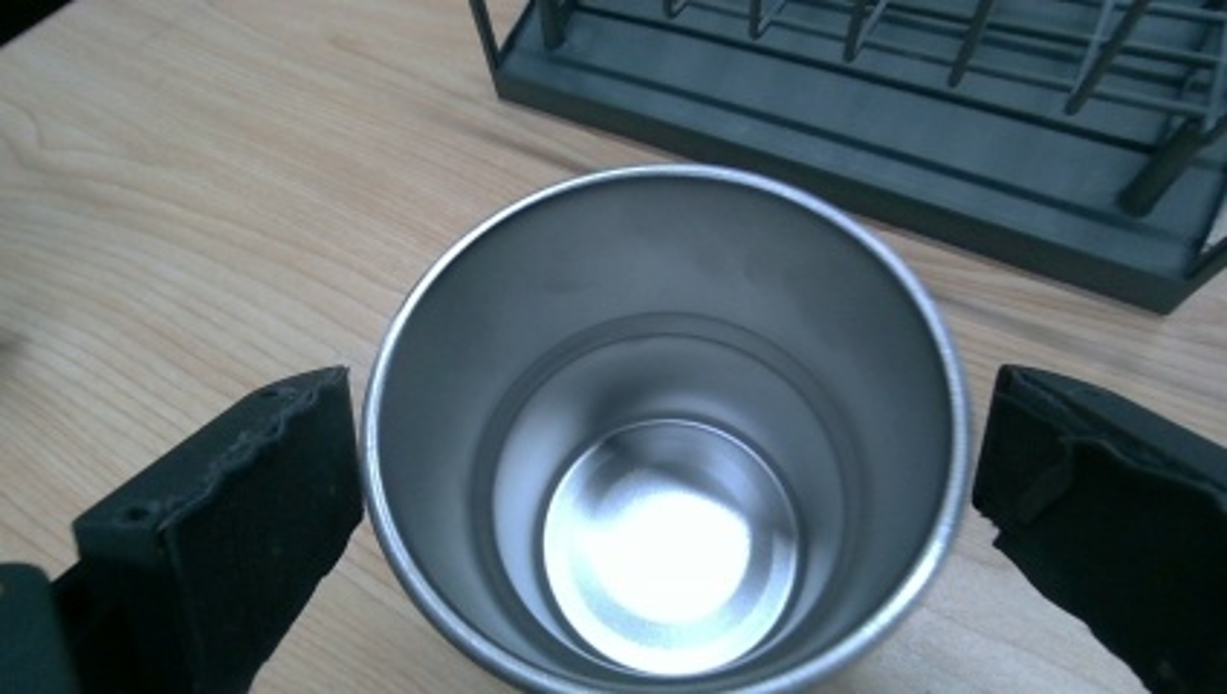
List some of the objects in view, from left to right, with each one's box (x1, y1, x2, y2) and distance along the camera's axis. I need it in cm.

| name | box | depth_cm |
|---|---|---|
| stainless steel cup | [362, 165, 969, 691] | 13.5 |
| black metal dish rack | [472, 0, 1227, 312] | 17.4 |

